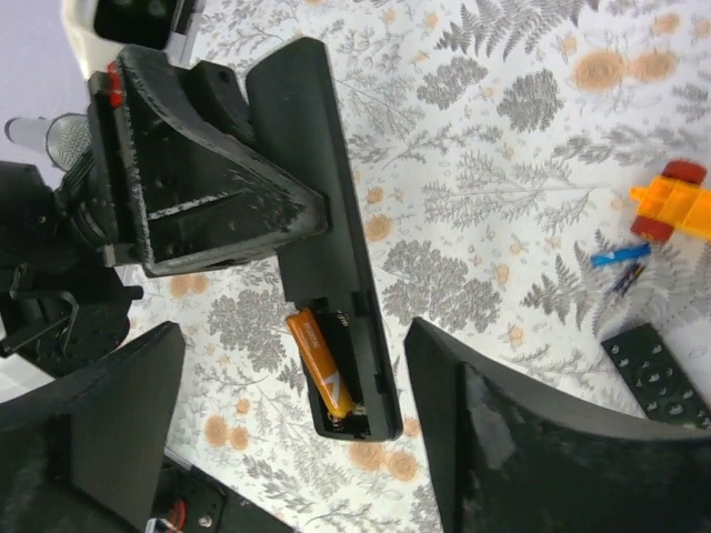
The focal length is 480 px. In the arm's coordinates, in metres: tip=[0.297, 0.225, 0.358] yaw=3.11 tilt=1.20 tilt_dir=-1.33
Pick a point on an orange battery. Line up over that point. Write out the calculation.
Orange battery: pixel (303, 327)
Going straight down, the gripper lands at: (346, 339)
Error right in the picture ≈ -0.014 m
Error up in the picture ≈ 0.005 m
Picture right, in the arm's axes = (cos(yaw), sin(yaw)) = (cos(3.11), sin(3.11)) = (-1.000, 0.032)
Picture up, in the arm's axes = (-sin(yaw), cos(yaw)) = (-0.032, -1.000)
Move = error right * picture right + error up * picture up = -0.014 * (-1.000, 0.032) + 0.005 * (-0.032, -1.000) = (0.014, -0.005) m
Target = tip + move = (0.297, 0.225) + (0.014, -0.005) = (0.311, 0.220) m
Length of the move = sqrt(0.014^2 + (-0.005)^2) = 0.015 m
Already lined up (within 0.02 m)? 0.015 < 0.02, so yes
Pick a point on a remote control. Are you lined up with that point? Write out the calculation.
Remote control: pixel (657, 380)
Going straight down, the gripper lands at: (346, 339)
Error right in the picture ≈ 0.095 m
Error up in the picture ≈ -0.012 m
Picture right, in the arm's axes = (cos(yaw), sin(yaw)) = (cos(3.11), sin(3.11)) = (-1.000, 0.032)
Picture up, in the arm's axes = (-sin(yaw), cos(yaw)) = (-0.032, -1.000)
Move = error right * picture right + error up * picture up = 0.095 * (-1.000, 0.032) + (-0.012) * (-0.032, -1.000) = (-0.095, 0.015) m
Target = tip + move = (0.297, 0.225) + (-0.095, 0.015) = (0.202, 0.240) m
Length of the move = sqrt((-0.095)^2 + 0.015^2) = 0.096 m
Lined up (within 0.02 m)? 0.096 >= 0.02, so no
